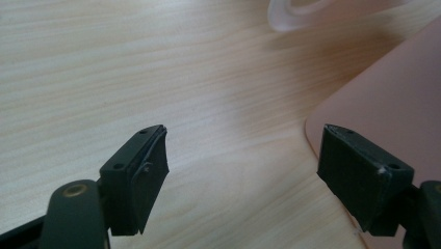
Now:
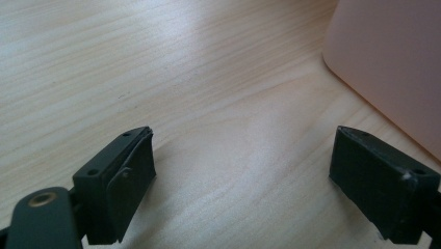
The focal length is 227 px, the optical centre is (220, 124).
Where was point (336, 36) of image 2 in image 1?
[317, 123]
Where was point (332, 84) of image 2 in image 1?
[305, 148]
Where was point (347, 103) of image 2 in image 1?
[311, 165]
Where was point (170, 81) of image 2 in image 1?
[195, 121]
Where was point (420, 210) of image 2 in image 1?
on the gripper
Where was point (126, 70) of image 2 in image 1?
[162, 103]
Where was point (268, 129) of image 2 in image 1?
[257, 174]
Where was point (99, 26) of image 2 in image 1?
[142, 53]
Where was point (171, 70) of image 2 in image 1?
[196, 111]
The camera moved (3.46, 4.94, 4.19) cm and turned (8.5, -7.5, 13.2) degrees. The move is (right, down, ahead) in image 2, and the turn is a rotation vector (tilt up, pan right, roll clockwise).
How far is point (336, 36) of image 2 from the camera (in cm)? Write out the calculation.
Same point in image 1: (317, 123)
Lens distortion: small
Without the rotation = (317, 123) rotated by (-8.5, 7.5, -13.2) degrees = (356, 130)
Disparity in y = 130 - 36 = 94 px
Pixels from centre = 130 - 124 = 6 px
Depth = (focal length * move down - pixels from centre * move ahead) / disparity = (227 * 4.94 - 6 * 4.19) / 94 = (1121.38 - 25.14) / 94 = 1096.24 / 94 = 11.7 cm
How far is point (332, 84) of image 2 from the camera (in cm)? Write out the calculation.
Same point in image 1: (305, 148)
Lens distortion: small
Without the rotation = (305, 148) rotated by (-8.5, 7.5, -13.2) degrees = (351, 160)
Disparity in y = 160 - 84 = 76 px
Pixels from centre = 160 - 124 = 36 px
Depth = (focal length * move down - pixels from centre * move ahead) / disparity = (227 * 4.94 - 36 * 4.19) / 76 = (1121.38 - 150.84) / 76 = 970.54 / 76 = 12.8 cm
